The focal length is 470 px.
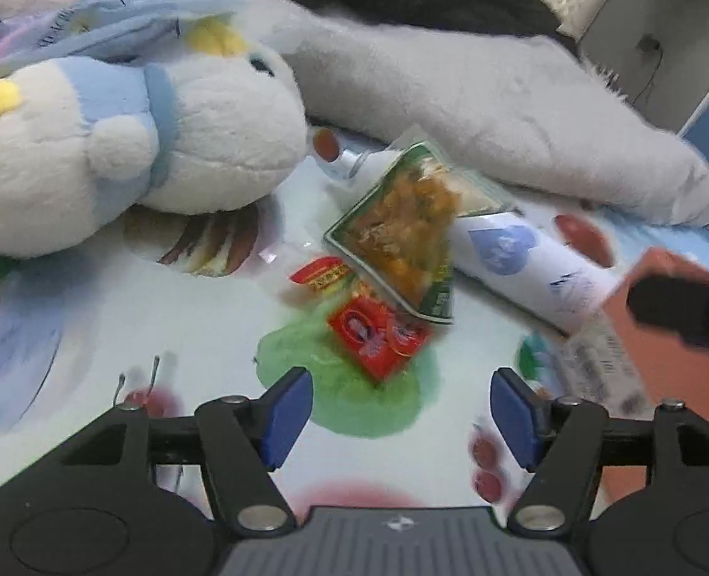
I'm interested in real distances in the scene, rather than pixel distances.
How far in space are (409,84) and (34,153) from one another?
337mm

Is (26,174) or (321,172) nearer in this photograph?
(26,174)

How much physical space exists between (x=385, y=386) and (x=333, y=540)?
0.659 ft

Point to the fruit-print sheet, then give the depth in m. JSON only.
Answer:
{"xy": [87, 338], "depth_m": 0.202}

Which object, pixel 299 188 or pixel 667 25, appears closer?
pixel 299 188

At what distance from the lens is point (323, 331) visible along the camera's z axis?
0.873 ft

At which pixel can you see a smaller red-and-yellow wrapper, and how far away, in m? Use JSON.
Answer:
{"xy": [321, 272], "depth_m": 0.276}

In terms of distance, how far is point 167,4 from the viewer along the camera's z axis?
21.3cm

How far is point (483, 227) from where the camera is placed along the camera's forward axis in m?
0.320

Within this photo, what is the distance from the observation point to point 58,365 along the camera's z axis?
18.6cm

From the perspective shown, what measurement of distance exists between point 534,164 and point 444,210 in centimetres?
24.6

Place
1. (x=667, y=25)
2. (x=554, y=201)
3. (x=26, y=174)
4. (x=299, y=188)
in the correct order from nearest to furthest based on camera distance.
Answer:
(x=26, y=174) < (x=299, y=188) < (x=554, y=201) < (x=667, y=25)

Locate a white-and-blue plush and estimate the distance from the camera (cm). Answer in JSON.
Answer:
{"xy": [120, 149], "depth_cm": 18.3}

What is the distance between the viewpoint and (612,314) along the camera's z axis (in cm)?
28.1

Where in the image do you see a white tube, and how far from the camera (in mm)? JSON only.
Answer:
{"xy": [529, 256], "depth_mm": 321}

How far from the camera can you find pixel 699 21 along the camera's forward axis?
138.9 centimetres

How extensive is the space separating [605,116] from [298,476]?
0.652m

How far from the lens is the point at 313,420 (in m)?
0.225

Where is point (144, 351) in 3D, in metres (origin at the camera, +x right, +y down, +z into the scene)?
(-0.102, 0.031, 0.212)

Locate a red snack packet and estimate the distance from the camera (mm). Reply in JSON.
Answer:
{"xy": [380, 335], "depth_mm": 252}

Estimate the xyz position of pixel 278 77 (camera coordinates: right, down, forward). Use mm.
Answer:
(-48, -126, 264)

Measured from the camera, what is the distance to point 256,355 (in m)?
0.238
